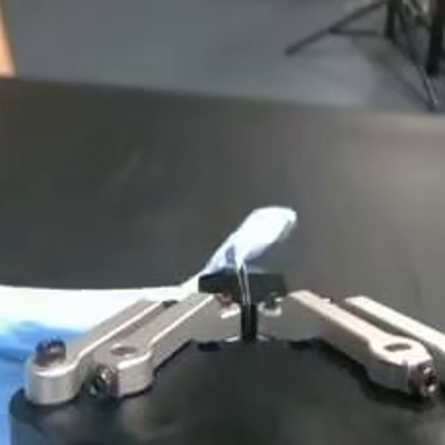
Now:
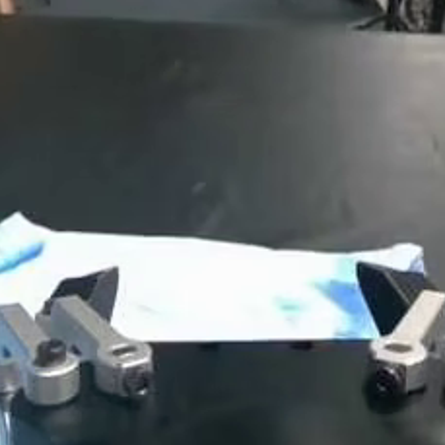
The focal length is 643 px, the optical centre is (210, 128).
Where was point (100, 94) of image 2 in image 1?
[43, 204]
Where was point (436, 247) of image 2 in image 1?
out of view
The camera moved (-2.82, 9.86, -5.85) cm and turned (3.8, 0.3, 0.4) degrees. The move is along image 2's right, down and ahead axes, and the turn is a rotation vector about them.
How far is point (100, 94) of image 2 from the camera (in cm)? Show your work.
Same point in image 1: (43, 204)
Lens distortion: small
Corrected for the turn = (43, 204) rotated by (-3.8, -0.3, -0.4) degrees = (38, 249)
Parallax in y = 249 - 94 = 155 px
Pixels from centre = 249 - 128 = 121 px
Depth = (focal length × move down - pixels from centre × move ahead) / parallax = (643 × 9.86 - 121 × (-5.85)) / 155 = (6339.98 - (-707.85)) / 155 = 7047.83 / 155 = 45.5 cm
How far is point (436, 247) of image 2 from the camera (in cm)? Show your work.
Same point in image 1: out of view, so can't triangulate
Depth by eye ≈ 29.8 cm
